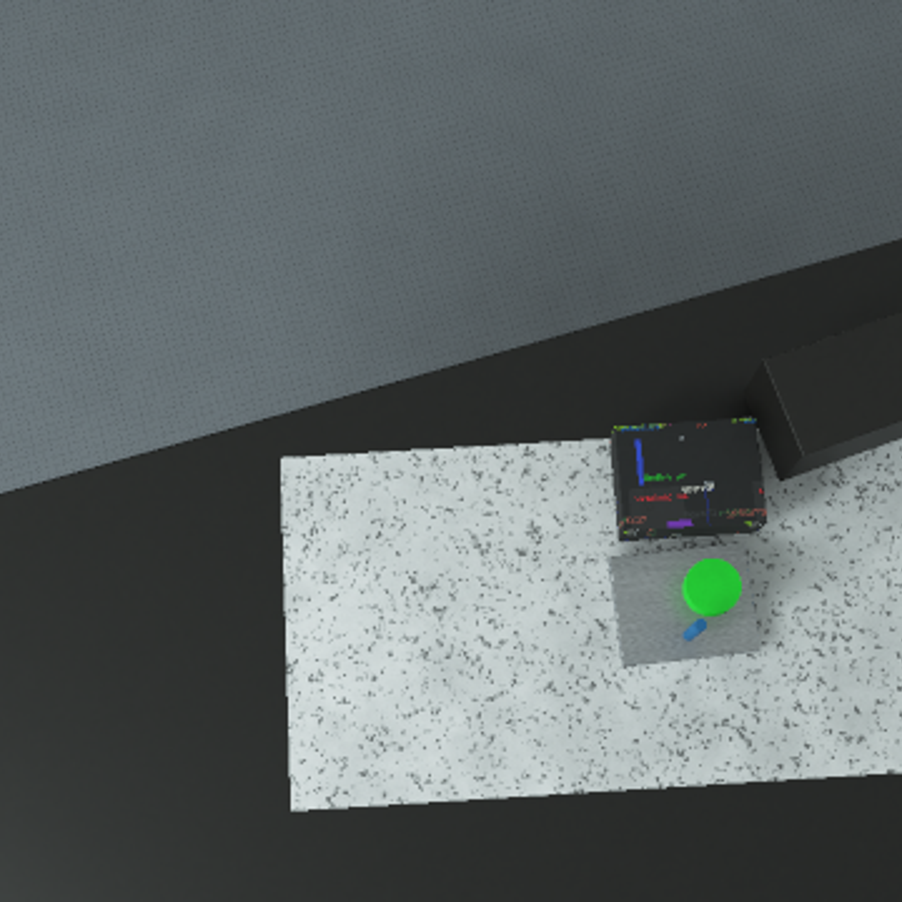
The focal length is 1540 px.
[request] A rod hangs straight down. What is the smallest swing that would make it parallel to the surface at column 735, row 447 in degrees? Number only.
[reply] 90
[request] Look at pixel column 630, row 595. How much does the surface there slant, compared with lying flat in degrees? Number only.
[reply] 1
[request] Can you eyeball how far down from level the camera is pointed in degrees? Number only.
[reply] 77
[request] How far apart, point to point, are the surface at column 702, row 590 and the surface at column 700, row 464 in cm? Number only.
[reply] 8.8
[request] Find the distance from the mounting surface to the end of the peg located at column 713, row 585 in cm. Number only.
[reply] 1.9
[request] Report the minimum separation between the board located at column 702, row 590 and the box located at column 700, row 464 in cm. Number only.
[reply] 0.8
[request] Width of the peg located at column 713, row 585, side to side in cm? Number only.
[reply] 3.9
